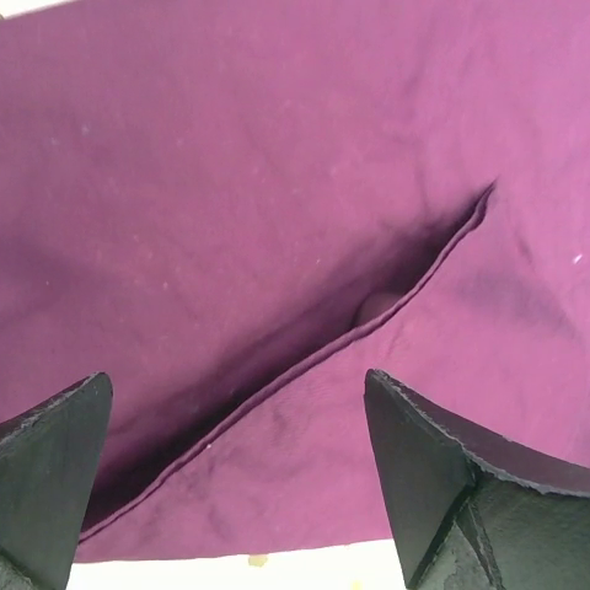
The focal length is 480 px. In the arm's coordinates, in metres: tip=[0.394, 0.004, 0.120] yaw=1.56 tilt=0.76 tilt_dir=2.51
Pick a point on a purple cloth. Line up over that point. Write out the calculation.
Purple cloth: pixel (162, 196)
Going straight down, the gripper lands at: (143, 303)
Error right in the picture ≈ 0.012 m
Error up in the picture ≈ 0.051 m
Picture right, in the arm's axes = (cos(yaw), sin(yaw)) = (cos(1.56), sin(1.56)) = (0.011, 1.000)
Picture up, in the arm's axes = (-sin(yaw), cos(yaw)) = (-1.000, 0.011)
Move = error right × picture right + error up × picture up = 0.012 × (0.011, 1.000) + 0.051 × (-1.000, 0.011) = (-0.051, 0.013) m
Goal = tip + move = (0.394, 0.004) + (-0.051, 0.013) = (0.343, 0.017) m
Distance to move = √((-0.051)² + 0.013²) = 0.053 m
Lined up before the move (within 0.02 m)? 0.053 ≥ 0.02, so no
